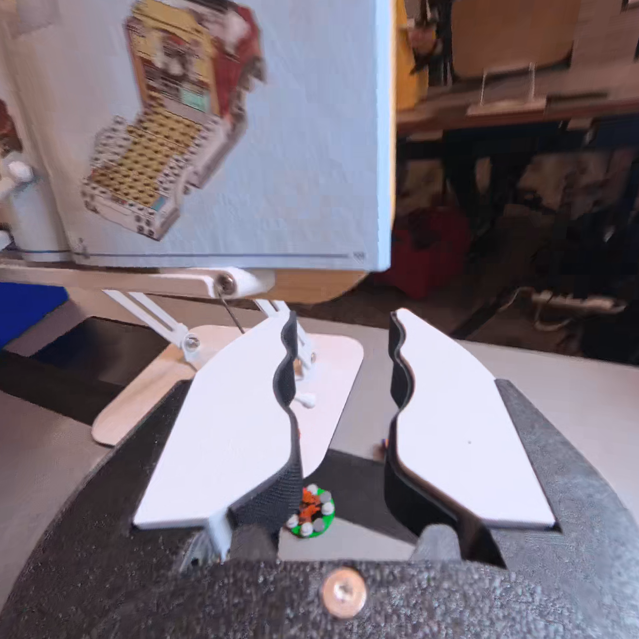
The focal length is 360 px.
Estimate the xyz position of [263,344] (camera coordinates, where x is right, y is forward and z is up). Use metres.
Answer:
(-0.016, 0.108, -0.008)

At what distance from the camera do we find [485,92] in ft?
4.129

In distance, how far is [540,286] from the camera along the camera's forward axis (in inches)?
59.35

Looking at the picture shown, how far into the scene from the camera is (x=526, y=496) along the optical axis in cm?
6.1

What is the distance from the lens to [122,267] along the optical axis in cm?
21.3

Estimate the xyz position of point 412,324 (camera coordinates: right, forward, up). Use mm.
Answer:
(31, 115, -2)

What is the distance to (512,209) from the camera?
2154mm

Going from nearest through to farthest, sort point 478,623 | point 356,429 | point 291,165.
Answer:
point 478,623 < point 291,165 < point 356,429

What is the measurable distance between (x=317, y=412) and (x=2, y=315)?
0.455 meters

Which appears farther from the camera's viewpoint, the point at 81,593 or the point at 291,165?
the point at 291,165

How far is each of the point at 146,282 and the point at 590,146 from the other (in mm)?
1363

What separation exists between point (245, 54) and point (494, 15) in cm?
133.7

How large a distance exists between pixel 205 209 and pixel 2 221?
147 mm

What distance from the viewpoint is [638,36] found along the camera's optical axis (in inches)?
72.62

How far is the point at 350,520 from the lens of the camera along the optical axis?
9.09 inches

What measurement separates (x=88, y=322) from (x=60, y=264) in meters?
0.325

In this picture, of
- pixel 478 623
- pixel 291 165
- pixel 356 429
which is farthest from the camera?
pixel 356 429

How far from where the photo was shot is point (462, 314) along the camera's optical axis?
153.2 centimetres

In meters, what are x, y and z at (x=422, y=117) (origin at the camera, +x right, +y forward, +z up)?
(0.350, 1.213, 0.658)

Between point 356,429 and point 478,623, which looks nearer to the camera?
point 478,623

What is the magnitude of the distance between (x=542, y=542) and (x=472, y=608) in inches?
0.76

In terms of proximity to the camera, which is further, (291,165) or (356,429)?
(356,429)

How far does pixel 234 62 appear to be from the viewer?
155 mm
